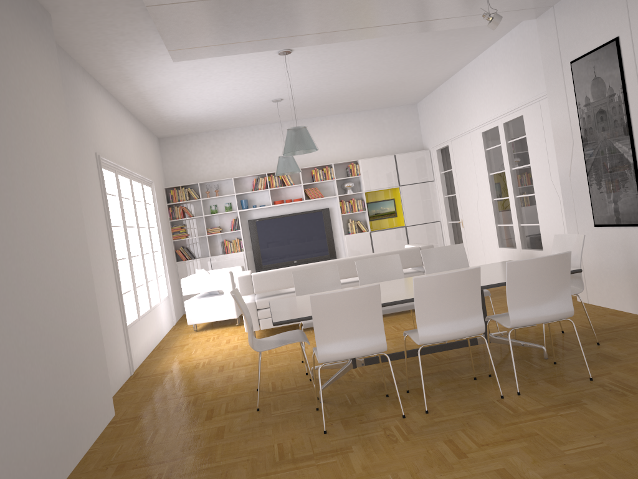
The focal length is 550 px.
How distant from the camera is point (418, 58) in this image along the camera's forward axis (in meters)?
8.03

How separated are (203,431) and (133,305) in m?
3.31

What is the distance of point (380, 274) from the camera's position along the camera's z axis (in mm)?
5703

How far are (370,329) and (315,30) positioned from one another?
3.34 metres

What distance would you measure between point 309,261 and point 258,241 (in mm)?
1109

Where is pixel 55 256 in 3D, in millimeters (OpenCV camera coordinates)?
(-1899, 207, 3975)

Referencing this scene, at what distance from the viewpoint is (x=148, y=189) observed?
9.33 metres

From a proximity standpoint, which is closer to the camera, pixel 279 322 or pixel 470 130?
pixel 279 322

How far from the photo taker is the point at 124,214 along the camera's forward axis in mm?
7339

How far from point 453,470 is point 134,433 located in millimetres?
2533

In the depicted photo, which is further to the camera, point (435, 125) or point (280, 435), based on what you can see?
point (435, 125)

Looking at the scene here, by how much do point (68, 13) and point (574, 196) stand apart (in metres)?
5.45

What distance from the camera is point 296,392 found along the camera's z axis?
183 inches

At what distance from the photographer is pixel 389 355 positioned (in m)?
4.69

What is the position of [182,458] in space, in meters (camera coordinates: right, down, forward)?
(-0.89, 1.51, 3.61)

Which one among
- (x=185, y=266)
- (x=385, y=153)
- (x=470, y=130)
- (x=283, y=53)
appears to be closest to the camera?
(x=283, y=53)

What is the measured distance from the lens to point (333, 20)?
5.46m

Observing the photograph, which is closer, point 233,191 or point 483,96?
point 483,96

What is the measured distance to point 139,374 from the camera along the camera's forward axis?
244 inches

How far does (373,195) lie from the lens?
11433mm

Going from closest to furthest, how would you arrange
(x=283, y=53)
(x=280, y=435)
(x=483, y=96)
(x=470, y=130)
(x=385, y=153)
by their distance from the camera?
(x=280, y=435), (x=283, y=53), (x=483, y=96), (x=470, y=130), (x=385, y=153)

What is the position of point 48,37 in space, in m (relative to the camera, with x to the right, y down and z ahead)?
(-2.25, -1.59, 4.61)

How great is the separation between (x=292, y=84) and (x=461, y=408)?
594 centimetres
